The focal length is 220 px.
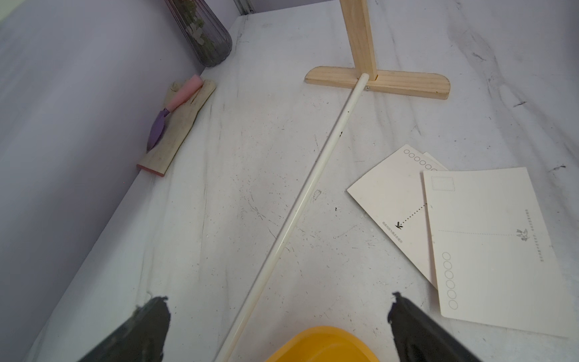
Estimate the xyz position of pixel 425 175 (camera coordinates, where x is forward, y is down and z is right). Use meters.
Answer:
(0.275, -0.006, 0.162)

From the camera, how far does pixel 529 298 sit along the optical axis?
0.203 meters

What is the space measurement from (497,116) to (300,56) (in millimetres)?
340

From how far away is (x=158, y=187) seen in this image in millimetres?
464

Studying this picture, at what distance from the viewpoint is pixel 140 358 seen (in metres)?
0.078

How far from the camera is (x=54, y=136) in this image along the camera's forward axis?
402 mm

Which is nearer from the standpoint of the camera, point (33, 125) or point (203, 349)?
point (203, 349)

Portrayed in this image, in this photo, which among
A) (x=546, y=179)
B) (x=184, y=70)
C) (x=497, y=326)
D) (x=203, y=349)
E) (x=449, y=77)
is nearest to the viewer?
(x=497, y=326)

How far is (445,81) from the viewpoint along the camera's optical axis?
0.309 m

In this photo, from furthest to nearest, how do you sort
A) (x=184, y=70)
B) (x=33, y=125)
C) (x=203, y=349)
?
(x=184, y=70) → (x=33, y=125) → (x=203, y=349)

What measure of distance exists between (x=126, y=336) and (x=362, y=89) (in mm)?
367

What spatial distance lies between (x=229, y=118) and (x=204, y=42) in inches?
8.29

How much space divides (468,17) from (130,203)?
0.690 meters

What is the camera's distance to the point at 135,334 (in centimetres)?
7.3

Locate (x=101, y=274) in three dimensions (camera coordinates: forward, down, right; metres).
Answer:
(0.420, 0.168, -0.362)

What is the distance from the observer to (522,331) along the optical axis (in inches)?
7.82

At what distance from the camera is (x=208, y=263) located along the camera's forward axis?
13.47 inches

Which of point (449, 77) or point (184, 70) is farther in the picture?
point (184, 70)

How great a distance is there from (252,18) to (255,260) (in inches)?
23.64

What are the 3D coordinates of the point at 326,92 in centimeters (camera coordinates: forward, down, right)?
(39.9, -14.5, 6.3)

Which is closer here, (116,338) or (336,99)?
(116,338)

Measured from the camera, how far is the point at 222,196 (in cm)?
38.8

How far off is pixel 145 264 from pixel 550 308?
513mm
